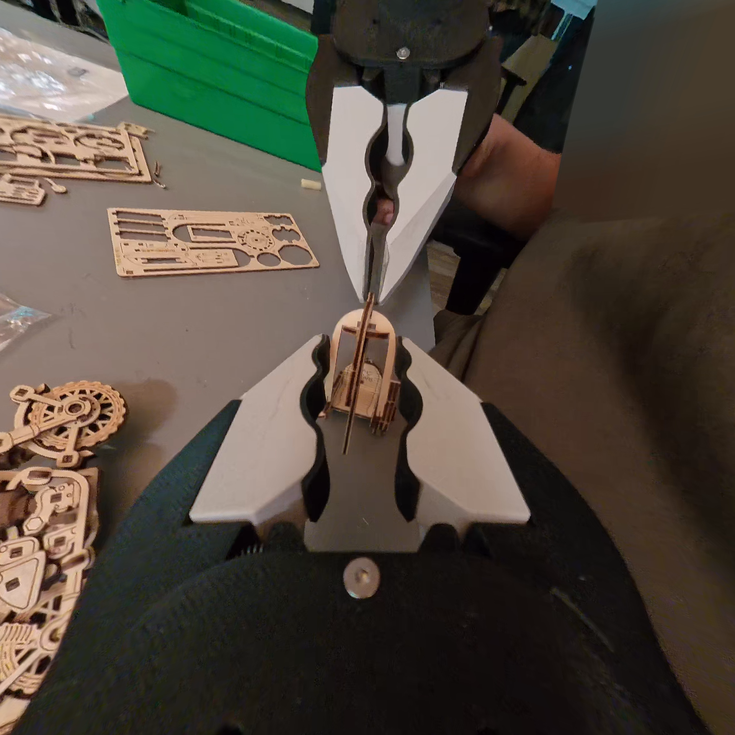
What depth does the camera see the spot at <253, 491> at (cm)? 6.8 cm.
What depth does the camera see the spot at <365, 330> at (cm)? 13.4 cm.
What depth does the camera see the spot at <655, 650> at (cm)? 4.6 cm.
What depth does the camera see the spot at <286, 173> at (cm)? 40.7 cm.
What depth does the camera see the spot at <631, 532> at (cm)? 14.0 cm.
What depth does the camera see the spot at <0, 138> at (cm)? 27.3 cm.
